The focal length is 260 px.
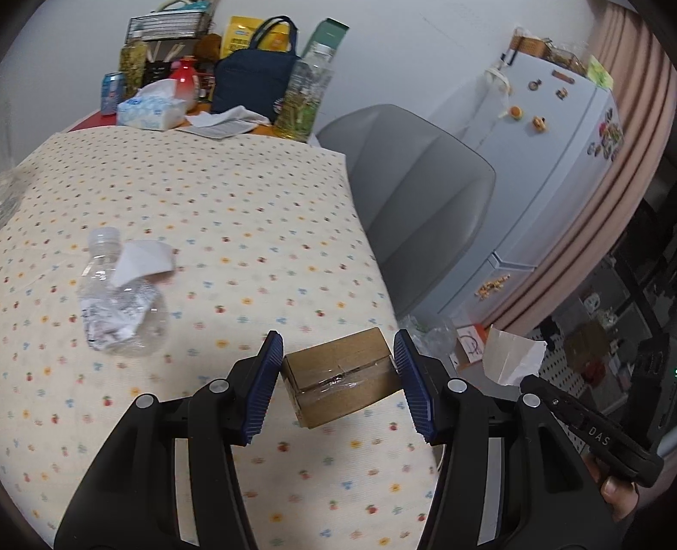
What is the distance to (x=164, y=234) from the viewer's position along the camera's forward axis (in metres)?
0.227

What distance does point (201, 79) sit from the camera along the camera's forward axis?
21.47 inches

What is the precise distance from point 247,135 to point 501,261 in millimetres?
947

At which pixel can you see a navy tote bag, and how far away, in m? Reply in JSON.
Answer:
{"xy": [255, 81], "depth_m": 0.459}

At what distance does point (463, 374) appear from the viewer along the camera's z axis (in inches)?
47.28

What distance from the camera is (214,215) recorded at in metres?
0.274

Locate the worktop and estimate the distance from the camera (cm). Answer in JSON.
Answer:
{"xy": [234, 218], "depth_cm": 28.4}

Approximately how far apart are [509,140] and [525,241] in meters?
0.406

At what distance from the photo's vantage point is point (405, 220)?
23.39 inches

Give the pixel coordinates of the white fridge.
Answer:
(564, 167)

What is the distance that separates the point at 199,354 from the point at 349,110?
0.990 meters

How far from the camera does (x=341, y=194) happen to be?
1.369 ft

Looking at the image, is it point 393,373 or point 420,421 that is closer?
point 420,421

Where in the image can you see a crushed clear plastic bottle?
[118,295]

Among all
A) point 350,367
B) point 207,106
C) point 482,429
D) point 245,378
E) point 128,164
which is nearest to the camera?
point 482,429

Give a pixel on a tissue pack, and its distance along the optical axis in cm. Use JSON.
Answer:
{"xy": [150, 109], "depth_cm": 32.8}

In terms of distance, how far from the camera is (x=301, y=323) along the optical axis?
0.738 ft

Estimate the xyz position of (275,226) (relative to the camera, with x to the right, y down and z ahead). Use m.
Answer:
(-0.074, -0.056, 0.300)

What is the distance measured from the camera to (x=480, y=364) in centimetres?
128.9

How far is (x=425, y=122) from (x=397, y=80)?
16.28 inches

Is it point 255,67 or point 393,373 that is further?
point 255,67

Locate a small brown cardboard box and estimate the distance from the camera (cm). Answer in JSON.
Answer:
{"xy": [341, 377], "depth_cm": 10.3}

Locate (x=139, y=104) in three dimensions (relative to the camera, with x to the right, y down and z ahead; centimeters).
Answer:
(-38.8, -32.9, 31.9)
